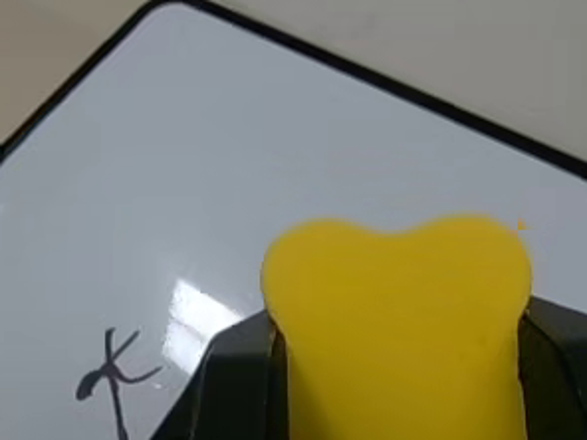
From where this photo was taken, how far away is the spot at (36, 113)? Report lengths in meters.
approximately 0.240 m

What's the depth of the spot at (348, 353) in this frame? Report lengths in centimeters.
approximately 9.2 cm

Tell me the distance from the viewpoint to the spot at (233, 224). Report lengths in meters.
approximately 0.200 m

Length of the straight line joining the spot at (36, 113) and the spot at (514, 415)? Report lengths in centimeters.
approximately 19.1 cm

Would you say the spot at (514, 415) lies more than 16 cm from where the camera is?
no

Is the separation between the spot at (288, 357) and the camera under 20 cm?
yes

